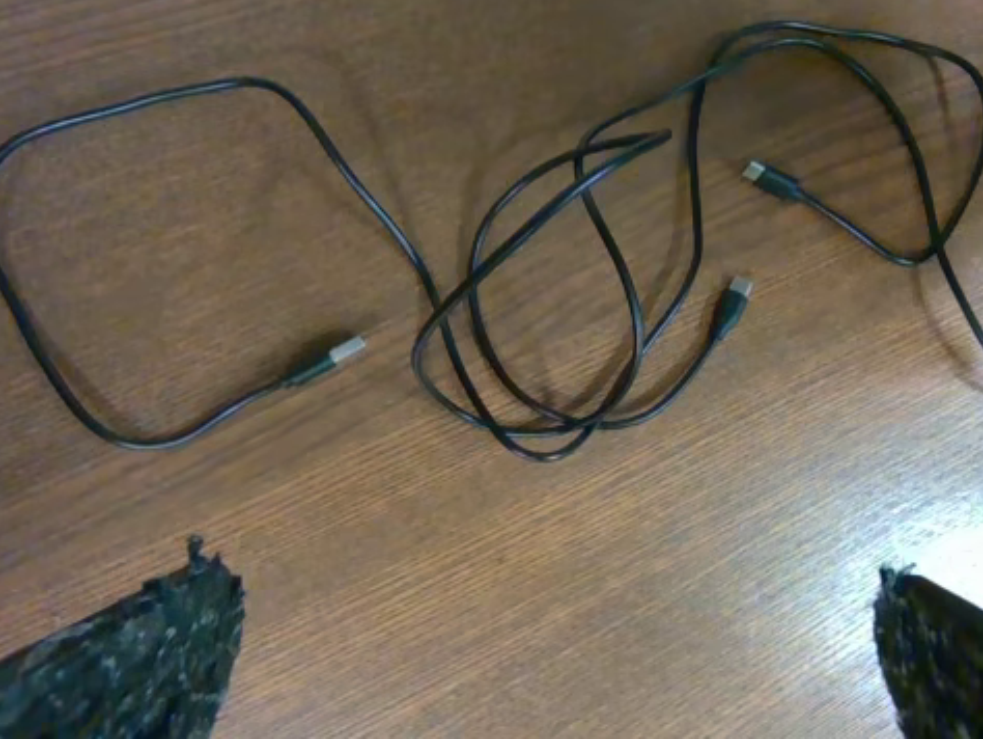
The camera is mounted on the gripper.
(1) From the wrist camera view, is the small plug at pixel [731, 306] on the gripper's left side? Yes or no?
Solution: no
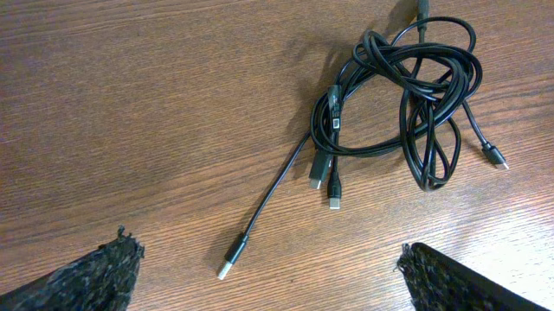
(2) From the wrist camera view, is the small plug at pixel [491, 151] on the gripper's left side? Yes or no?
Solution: no
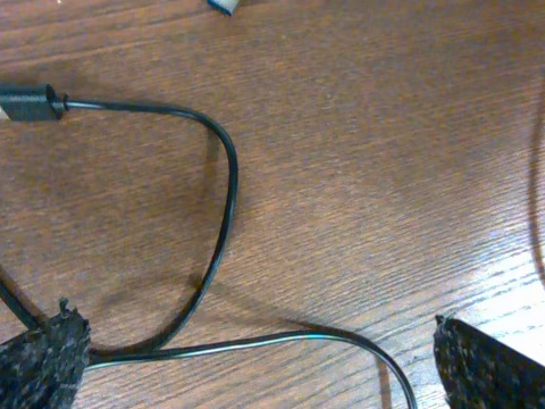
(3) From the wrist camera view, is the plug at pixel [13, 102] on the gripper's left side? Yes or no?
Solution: yes
